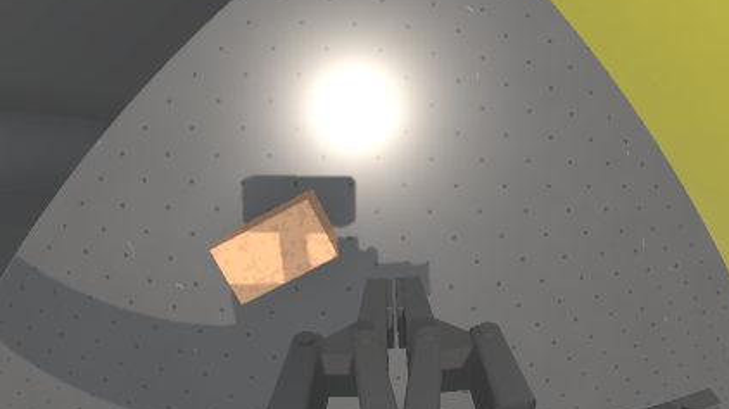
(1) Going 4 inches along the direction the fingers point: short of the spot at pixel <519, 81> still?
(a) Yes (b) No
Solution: (a)
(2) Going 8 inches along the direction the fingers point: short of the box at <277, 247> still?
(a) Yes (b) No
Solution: (b)
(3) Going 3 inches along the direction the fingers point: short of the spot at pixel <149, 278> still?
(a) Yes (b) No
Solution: (a)
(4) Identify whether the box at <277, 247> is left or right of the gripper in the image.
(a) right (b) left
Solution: (b)
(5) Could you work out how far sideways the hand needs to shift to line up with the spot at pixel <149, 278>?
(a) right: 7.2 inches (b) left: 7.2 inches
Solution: (b)
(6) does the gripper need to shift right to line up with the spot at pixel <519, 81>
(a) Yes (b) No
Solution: (a)
